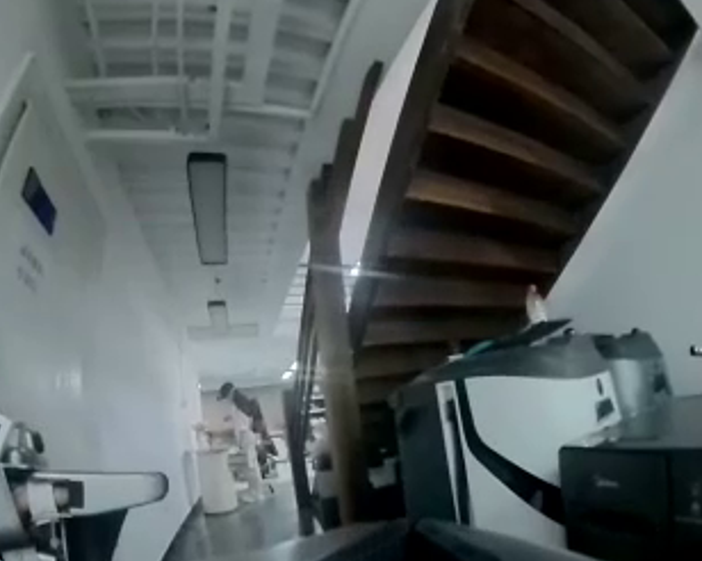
From where this photo was taken, how far away is the wooden staircase at (x=550, y=87)?
[A] 1.33 m
[B] 0.64 m
[C] 0.30 m
=> A
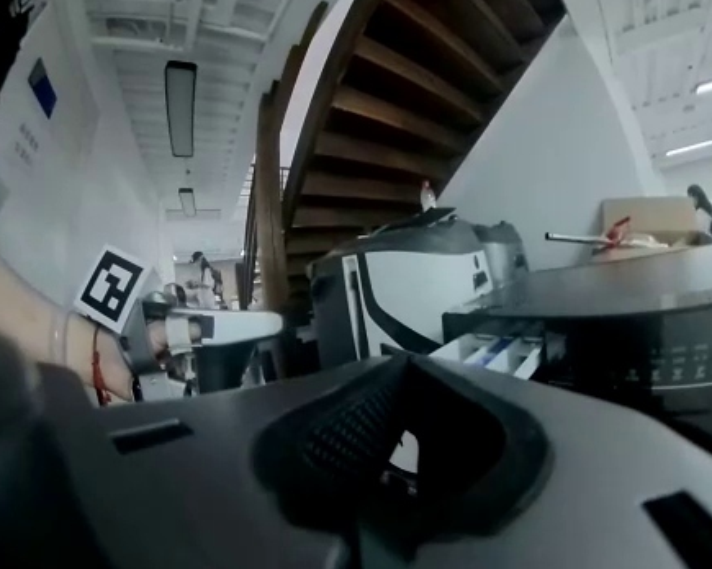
From where this photo was taken, how far away is pixel (x=349, y=198)?
[A] 1.68 m
[B] 0.83 m
=> A
